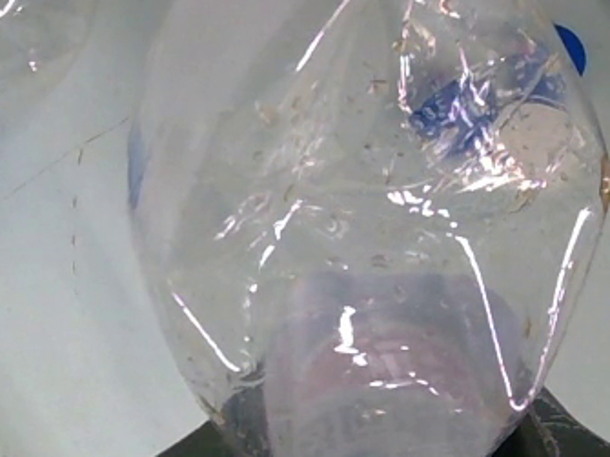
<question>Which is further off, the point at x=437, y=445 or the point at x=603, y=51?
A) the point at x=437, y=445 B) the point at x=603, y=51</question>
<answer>B) the point at x=603, y=51</answer>
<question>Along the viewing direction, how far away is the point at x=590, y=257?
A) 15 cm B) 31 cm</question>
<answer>B) 31 cm</answer>
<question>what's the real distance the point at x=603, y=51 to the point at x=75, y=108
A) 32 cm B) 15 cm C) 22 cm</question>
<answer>C) 22 cm</answer>
